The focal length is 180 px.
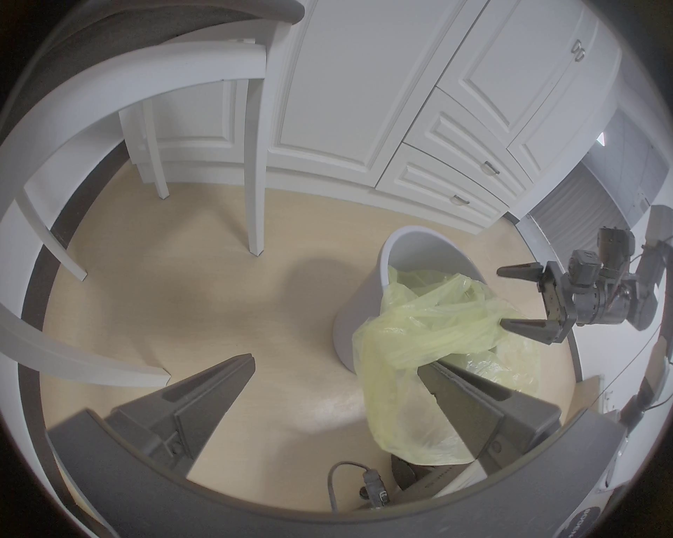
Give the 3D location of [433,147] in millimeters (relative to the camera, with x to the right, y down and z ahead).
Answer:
(296, -373, 448)

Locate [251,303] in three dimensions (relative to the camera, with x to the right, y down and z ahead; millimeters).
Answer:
(-174, 69, 350)

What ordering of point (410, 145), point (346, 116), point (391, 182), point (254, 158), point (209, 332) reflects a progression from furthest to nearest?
point (391, 182), point (410, 145), point (346, 116), point (209, 332), point (254, 158)

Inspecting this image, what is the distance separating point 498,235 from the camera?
3.794ft

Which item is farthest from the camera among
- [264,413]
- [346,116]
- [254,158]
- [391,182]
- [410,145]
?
[391,182]

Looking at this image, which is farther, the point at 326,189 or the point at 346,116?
the point at 326,189

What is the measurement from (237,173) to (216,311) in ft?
1.326

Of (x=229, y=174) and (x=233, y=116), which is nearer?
(x=233, y=116)

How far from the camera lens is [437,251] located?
0.285 metres

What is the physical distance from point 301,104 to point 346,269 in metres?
0.428

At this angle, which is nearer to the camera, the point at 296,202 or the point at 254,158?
the point at 254,158

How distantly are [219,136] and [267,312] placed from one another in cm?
45.9

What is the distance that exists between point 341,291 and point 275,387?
0.251m

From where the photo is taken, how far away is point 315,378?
31.6 centimetres

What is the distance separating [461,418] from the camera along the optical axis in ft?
0.171

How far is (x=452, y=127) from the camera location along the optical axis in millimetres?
383

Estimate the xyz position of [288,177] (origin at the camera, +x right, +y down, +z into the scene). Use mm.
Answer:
(-146, -286, 512)

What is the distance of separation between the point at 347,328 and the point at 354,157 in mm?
465

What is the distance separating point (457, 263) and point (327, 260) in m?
0.302

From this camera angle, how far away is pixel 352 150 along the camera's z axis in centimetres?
45.7

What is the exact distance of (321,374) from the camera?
1.060 feet

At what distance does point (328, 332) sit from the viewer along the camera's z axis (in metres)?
0.373

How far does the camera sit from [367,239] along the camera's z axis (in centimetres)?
56.5
